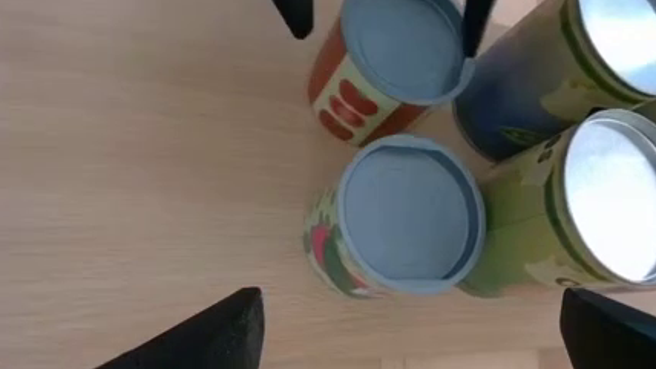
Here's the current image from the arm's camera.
In this image, the depth of the green-spotted can near (405, 221) is roughly 20 centimeters.
For the green-spotted can near (405, 221), the width is 7 centimeters.
